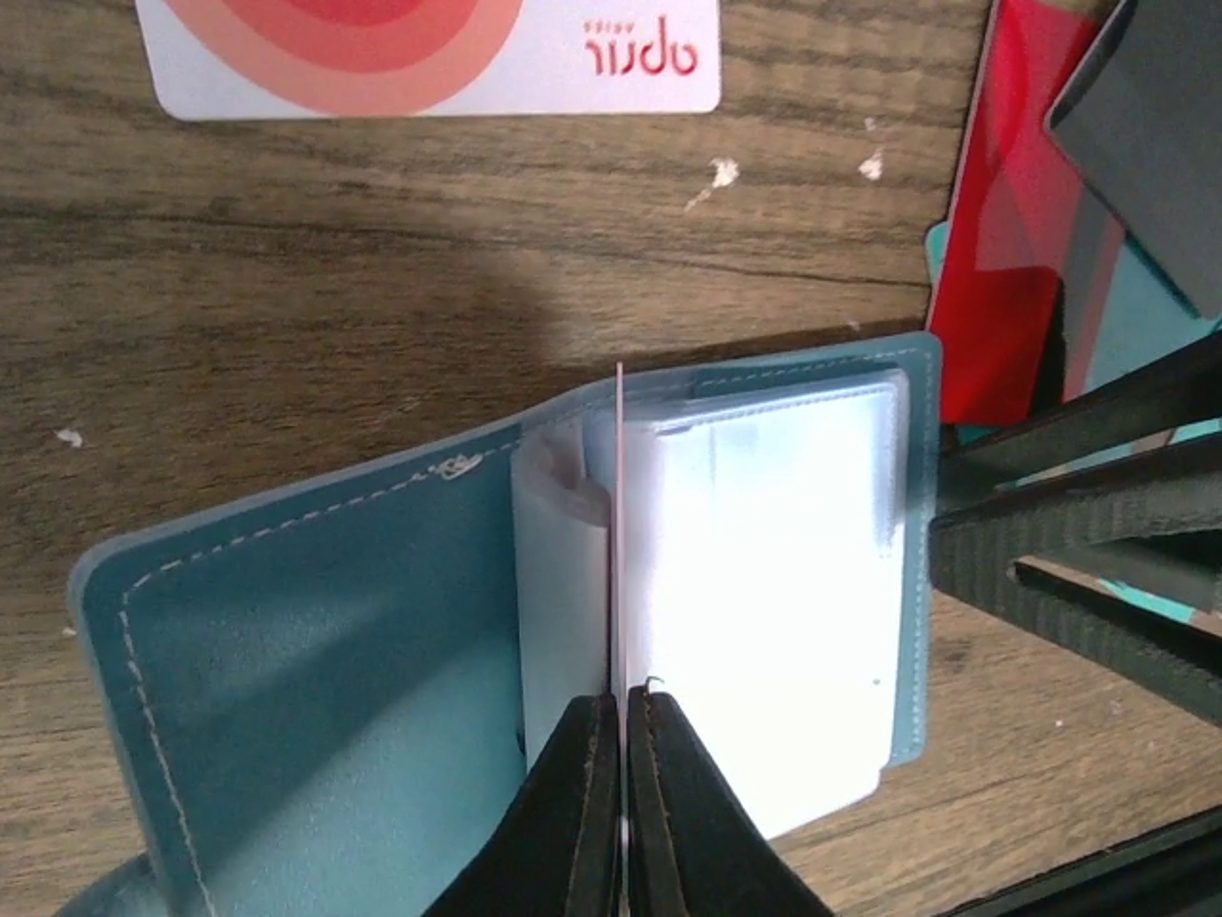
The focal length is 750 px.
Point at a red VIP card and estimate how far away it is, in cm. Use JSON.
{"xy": [226, 58], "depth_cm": 10.0}
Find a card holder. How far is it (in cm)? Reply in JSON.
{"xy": [302, 648], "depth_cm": 12.3}
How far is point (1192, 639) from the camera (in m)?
0.13
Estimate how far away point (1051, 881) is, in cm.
24.1
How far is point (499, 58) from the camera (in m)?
0.11
